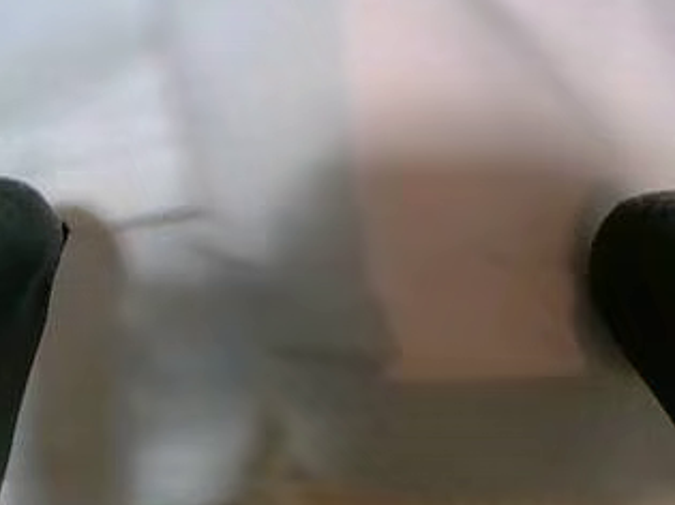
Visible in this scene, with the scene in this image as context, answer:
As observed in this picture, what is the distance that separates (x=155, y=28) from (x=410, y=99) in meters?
0.034

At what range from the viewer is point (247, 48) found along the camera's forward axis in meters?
0.106

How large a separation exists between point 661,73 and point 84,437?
0.292 feet

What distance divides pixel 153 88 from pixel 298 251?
28 mm

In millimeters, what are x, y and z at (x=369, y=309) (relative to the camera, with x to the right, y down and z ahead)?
(4, 7, 107)

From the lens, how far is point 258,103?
10.6 centimetres

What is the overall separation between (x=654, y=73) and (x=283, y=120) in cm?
5.0

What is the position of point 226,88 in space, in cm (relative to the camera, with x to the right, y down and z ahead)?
(-1.4, -2.0, 10.6)

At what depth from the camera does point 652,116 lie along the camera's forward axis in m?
0.114

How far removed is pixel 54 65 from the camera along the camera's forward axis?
0.108 m

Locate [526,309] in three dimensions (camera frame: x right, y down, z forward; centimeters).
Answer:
(2.3, 0.7, 10.8)

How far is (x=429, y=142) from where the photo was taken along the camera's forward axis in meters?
0.106

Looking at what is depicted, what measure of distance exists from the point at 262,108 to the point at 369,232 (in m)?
0.020

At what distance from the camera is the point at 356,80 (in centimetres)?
10.6

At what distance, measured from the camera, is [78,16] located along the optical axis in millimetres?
109

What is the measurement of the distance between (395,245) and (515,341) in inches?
0.73

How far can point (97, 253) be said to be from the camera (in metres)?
0.110

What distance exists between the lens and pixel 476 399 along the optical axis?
0.358ft
